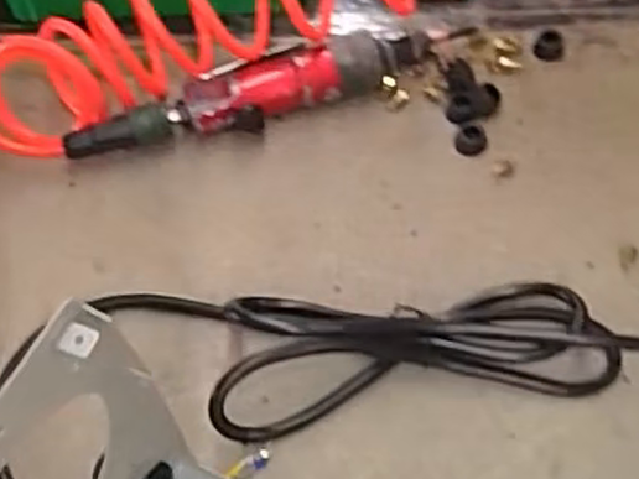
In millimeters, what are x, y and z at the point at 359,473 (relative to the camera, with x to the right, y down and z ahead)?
(24, 138, 556)

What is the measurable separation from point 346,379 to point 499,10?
328 mm

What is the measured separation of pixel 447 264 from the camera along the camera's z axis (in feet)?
2.037

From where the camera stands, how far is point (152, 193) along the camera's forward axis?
26.77 inches

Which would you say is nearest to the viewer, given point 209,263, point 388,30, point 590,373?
point 590,373

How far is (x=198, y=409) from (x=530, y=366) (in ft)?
0.669

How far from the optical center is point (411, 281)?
0.618 metres

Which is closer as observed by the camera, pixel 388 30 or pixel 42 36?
pixel 42 36

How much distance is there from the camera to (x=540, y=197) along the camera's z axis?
25.25 inches

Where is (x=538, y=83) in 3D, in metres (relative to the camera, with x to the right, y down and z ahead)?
(0.163, -0.116, 0.692)

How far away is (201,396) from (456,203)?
21.5 cm

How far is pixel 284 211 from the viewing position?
25.82 inches

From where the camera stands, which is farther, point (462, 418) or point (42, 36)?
point (42, 36)

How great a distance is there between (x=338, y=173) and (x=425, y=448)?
0.207 m

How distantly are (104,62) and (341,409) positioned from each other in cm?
30.4

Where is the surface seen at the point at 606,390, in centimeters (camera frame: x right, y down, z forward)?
(17.3, 9.1, 56.1)

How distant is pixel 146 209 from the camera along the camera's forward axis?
0.675 m

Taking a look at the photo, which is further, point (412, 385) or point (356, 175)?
point (356, 175)

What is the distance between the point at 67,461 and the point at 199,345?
0.103 metres

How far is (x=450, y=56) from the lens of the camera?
2.322 ft

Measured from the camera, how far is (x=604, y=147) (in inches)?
25.82

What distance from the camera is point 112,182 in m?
0.688

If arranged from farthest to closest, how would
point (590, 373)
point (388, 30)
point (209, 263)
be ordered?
point (388, 30), point (209, 263), point (590, 373)
